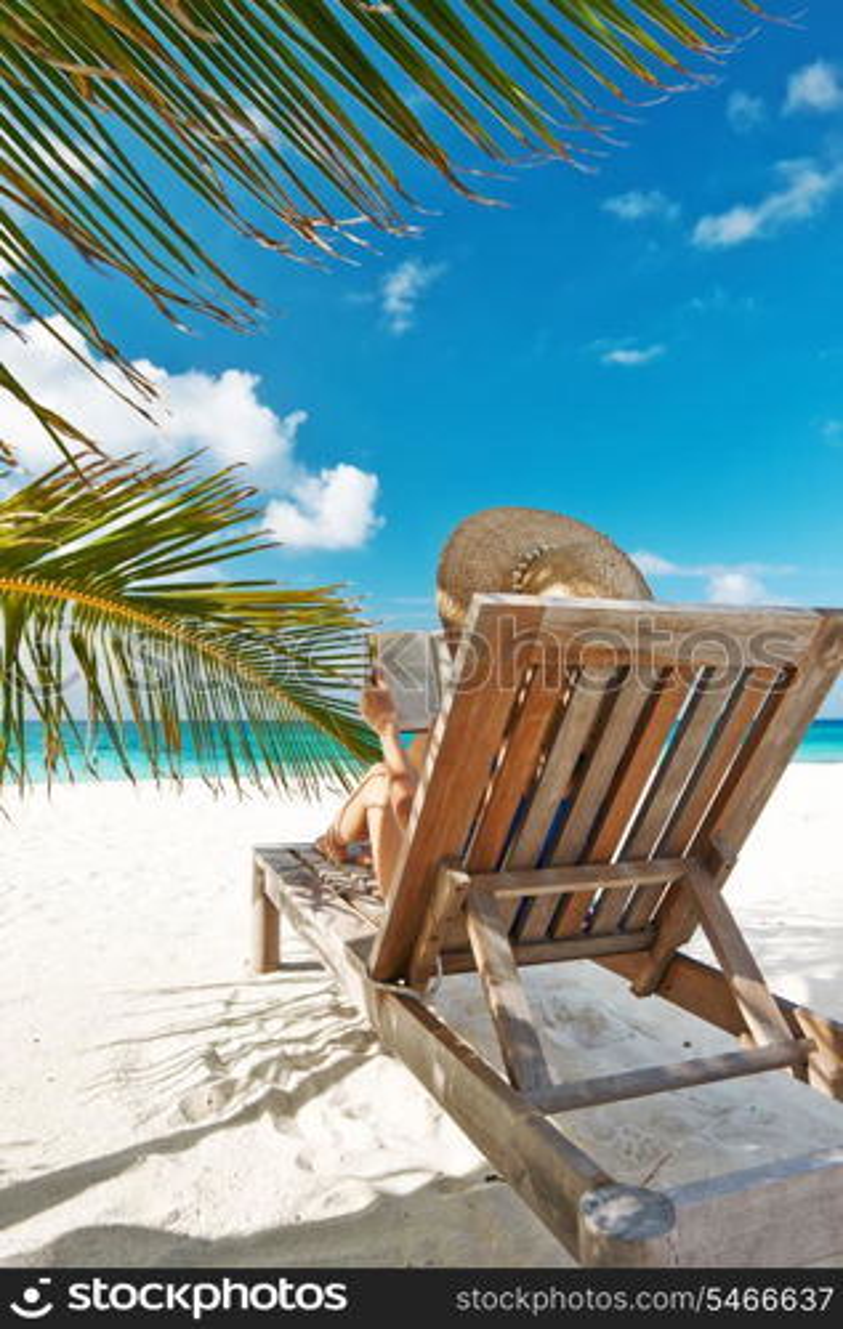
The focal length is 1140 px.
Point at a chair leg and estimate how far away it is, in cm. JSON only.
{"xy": [264, 926], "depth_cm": 272.6}
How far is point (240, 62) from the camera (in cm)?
106.1
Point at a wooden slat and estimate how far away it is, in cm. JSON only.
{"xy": [450, 785], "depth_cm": 167.0}
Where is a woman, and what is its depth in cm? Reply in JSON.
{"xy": [458, 580], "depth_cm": 252.2}
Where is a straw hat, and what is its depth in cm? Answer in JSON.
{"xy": [530, 562], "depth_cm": 251.0}
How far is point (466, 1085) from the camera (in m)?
1.52
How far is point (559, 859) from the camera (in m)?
1.86
